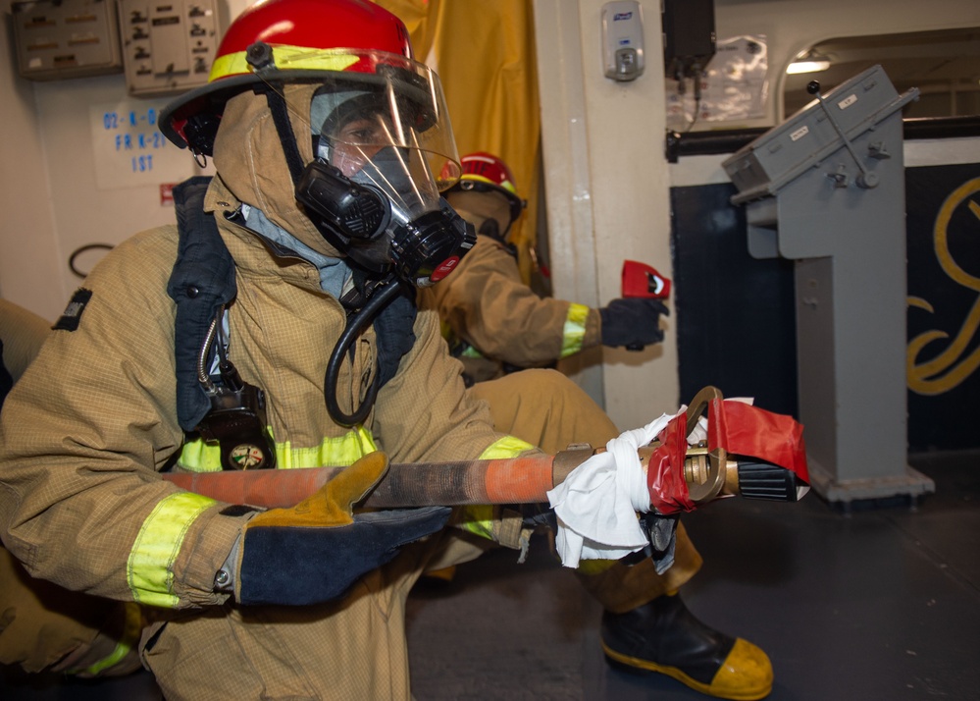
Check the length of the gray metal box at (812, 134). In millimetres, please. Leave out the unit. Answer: 381
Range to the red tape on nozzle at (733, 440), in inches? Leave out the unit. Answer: 34.6
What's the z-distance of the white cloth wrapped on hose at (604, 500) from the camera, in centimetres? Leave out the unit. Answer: 91.5
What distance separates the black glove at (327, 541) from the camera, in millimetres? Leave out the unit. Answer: 916
